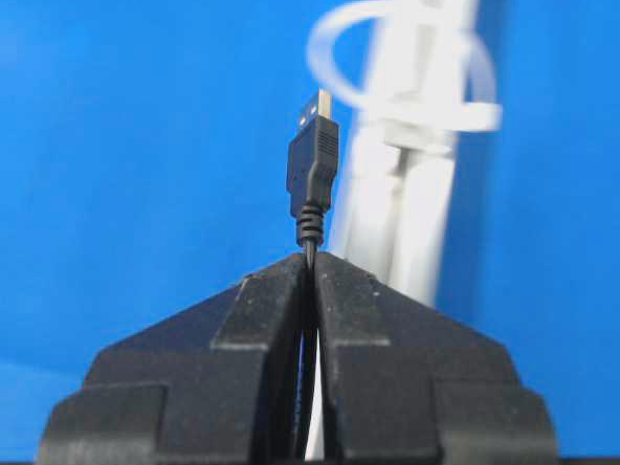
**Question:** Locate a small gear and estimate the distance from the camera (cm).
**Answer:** I can't tell, because I don't see any small gear.

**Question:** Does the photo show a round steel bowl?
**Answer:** no

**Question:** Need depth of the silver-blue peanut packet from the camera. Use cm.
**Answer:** I don't see a silver-blue peanut packet.

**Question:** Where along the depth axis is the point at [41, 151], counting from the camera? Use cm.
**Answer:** 23.9 centimeters

